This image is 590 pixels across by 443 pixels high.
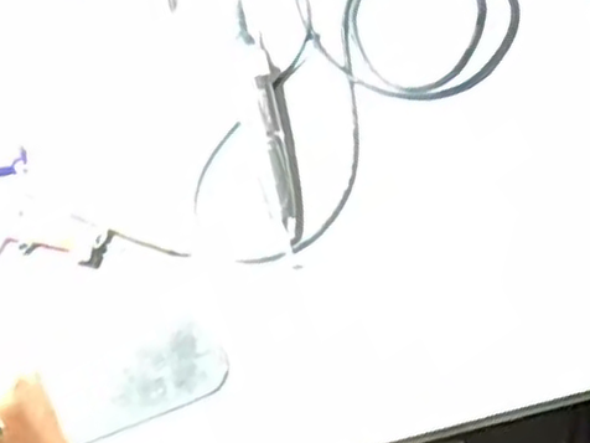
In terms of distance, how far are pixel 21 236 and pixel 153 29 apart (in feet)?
0.63

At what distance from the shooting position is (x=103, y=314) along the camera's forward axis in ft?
1.93

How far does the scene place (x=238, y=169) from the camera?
60.3 centimetres

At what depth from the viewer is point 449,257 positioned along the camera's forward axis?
584mm

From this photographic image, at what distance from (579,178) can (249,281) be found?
0.24 metres

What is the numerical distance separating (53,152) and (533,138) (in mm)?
348

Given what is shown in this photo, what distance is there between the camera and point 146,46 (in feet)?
2.17

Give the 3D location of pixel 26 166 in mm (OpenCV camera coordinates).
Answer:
(-193, -40, 631)

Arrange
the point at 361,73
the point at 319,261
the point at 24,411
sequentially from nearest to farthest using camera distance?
the point at 24,411 < the point at 319,261 < the point at 361,73

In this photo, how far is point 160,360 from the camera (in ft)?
1.83

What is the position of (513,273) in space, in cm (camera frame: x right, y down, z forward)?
(14.7, 3.5, 57.1)

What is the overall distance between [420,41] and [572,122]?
0.433 ft

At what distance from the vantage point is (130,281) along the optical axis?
0.59 metres

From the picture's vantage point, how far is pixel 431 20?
65.9cm

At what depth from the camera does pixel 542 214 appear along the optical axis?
57.7cm

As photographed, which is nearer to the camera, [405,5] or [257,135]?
[257,135]

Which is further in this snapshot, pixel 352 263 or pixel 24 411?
pixel 352 263

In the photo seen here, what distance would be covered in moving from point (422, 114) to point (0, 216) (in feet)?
1.01

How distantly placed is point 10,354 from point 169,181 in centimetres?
15.0

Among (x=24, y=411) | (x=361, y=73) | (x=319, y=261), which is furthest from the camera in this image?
(x=361, y=73)

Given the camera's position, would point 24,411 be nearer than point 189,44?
Yes

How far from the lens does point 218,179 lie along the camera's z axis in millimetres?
604

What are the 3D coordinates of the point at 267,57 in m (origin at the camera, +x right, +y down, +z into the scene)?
(-0.021, -0.124, 0.642)
